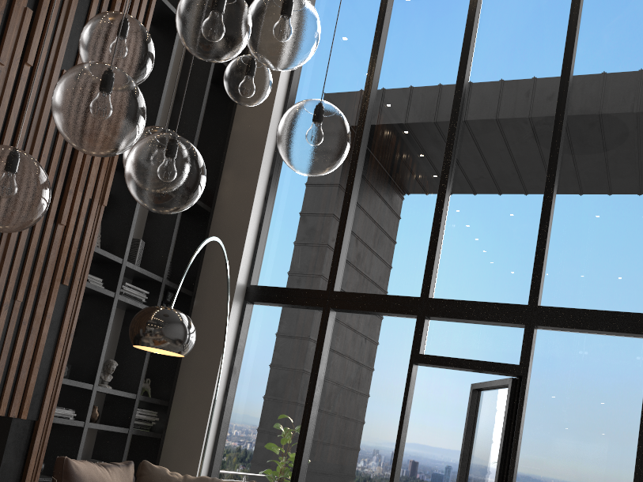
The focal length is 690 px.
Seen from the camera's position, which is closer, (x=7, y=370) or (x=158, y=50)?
(x=7, y=370)

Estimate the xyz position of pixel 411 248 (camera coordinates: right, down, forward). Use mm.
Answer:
(764, 69, 5920)

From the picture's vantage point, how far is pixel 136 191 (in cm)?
205

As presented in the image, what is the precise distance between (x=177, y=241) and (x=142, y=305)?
1037 millimetres

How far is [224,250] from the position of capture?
14.8 ft

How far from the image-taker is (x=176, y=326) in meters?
3.22

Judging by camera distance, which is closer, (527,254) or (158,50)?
(527,254)

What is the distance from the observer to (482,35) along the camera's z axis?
634 centimetres

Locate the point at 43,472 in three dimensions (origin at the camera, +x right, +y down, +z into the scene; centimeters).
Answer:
(-217, 180, 519)

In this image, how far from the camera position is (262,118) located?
675cm

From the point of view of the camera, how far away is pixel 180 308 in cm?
636

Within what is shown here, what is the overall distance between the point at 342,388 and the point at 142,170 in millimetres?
4051

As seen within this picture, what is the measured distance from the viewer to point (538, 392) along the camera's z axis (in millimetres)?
5062

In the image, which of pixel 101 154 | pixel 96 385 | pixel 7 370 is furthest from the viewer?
pixel 96 385

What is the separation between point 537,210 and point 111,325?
3.49 metres

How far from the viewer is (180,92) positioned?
21.7ft

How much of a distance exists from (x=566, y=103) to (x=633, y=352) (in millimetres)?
2047

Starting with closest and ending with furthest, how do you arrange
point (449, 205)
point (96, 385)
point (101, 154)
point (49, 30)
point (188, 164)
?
point (101, 154)
point (188, 164)
point (49, 30)
point (96, 385)
point (449, 205)

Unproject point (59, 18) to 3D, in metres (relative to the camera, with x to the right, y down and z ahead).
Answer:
(-1.73, -1.45, 4.83)

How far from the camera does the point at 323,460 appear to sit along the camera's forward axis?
5.59 m

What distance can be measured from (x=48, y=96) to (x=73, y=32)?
1.73ft

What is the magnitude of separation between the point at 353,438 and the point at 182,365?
174 cm

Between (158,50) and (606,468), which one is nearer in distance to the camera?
(606,468)
